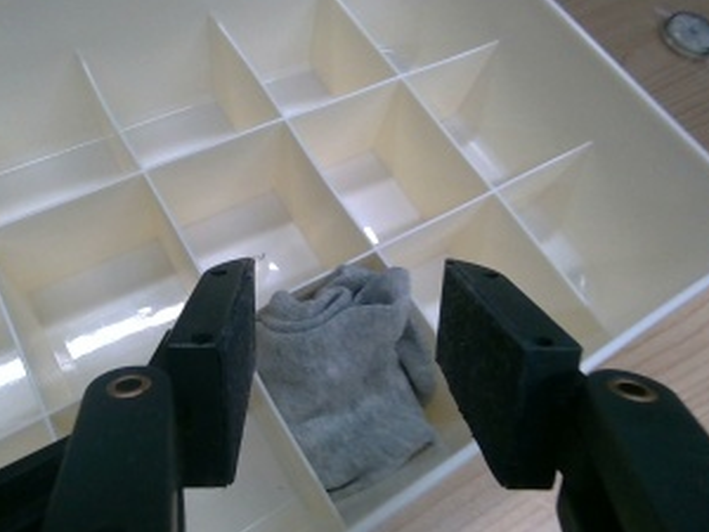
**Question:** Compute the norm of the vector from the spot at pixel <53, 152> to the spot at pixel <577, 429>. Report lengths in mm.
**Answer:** 236 mm

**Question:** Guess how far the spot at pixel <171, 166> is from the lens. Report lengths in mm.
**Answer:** 183 mm

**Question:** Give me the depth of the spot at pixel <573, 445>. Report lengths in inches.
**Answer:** 2.9 in

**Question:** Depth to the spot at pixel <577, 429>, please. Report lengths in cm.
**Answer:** 7.2 cm

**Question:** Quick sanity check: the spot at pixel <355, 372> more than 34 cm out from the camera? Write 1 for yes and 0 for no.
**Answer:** 0

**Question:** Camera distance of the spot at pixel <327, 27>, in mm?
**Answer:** 249 mm

